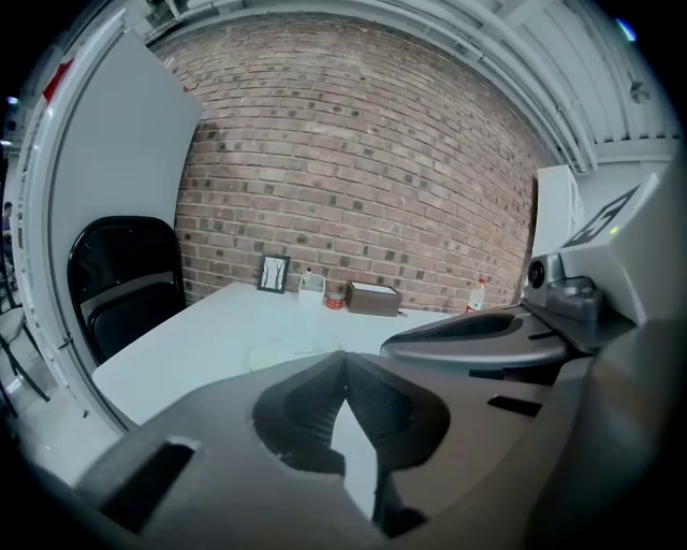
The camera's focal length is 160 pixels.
In the depth comparison of the spot at (377,219) and the spot at (341,418), the closer one is the spot at (341,418).
In camera coordinates, the spot at (301,248) has a depth of 0.64 m.
Along the camera's viewing axis, the spot at (264,292) is 0.60 m out.
From where the picture was taken, the spot at (367,154) is about 0.58 m away.
The spot at (351,384) has a depth from the camera of 0.09 m.
Going straight from the spot at (396,320) to the spot at (377,219) covers 0.41 m.
The Euclidean distance from the spot at (351,384) to the spot at (367,154) measures 0.75 m.
Relative to the camera, the spot at (396,320) sits at a depth of 0.59 m.
